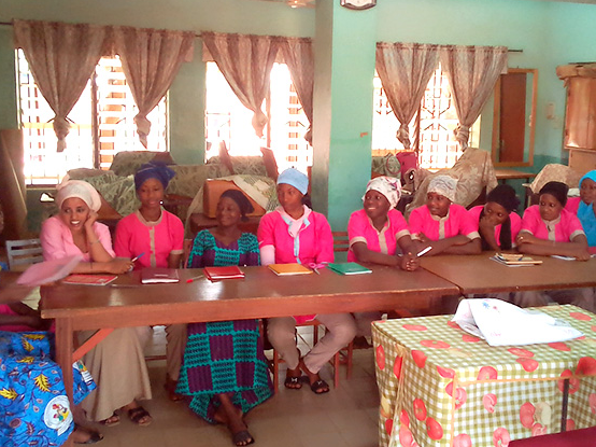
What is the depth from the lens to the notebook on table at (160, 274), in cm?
331.1
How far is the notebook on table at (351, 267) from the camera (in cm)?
356.6
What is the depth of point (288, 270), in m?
3.553
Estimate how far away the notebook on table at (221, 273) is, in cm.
339.8
